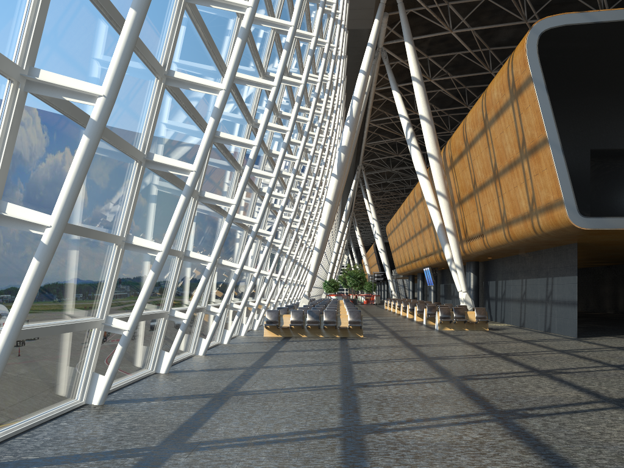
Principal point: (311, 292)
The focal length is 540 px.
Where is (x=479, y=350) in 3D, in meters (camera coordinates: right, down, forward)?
(4.26, 1.47, 13.64)

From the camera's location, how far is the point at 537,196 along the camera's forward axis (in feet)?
49.2

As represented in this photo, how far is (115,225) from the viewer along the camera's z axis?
6.86m

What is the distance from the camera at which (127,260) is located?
7530 mm

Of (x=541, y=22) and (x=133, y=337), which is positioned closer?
(x=133, y=337)

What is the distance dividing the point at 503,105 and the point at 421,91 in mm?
7944

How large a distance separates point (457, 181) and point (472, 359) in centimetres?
1294

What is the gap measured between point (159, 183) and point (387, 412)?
4650mm

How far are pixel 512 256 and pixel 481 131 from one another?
23.6 ft

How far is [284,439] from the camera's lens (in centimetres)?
543

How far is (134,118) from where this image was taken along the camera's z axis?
6646 mm

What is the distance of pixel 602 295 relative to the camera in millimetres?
37031

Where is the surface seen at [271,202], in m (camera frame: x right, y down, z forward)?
(-1.34, -2.97, 17.80)

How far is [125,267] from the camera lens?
7526 mm

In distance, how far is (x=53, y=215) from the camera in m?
4.32

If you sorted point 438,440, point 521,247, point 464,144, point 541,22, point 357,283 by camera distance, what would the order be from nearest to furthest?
point 438,440, point 541,22, point 521,247, point 464,144, point 357,283

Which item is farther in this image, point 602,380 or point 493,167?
point 493,167

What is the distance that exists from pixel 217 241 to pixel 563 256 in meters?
13.2

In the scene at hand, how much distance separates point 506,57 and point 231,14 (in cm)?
3414

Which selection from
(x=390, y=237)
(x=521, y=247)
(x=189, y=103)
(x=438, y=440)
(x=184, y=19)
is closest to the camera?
(x=438, y=440)

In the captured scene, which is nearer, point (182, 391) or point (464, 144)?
point (182, 391)

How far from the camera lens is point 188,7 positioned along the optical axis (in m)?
7.35

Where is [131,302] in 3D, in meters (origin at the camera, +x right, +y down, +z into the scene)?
(-2.71, 0.15, 8.06)
